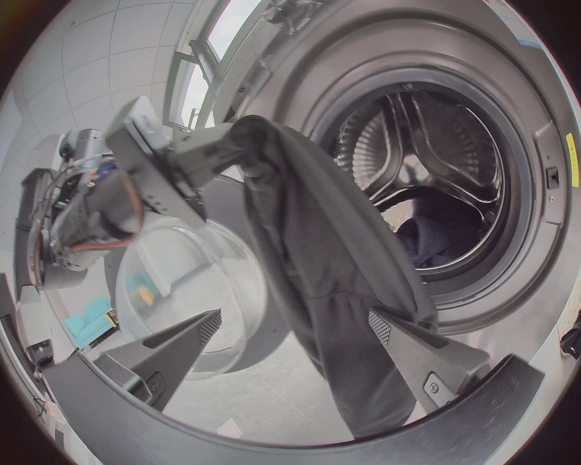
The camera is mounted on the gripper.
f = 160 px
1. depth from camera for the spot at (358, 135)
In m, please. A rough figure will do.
It's 0.40 metres away.
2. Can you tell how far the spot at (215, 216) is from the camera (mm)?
It's roughly 249 millimetres from the lens.
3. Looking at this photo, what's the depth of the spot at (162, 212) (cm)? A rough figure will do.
That's 9 centimetres.
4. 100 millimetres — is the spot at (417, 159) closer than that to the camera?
Nope
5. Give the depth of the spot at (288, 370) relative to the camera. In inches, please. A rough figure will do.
17 inches or so.
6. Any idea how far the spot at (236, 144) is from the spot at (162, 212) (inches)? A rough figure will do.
About 3 inches, straight-line.
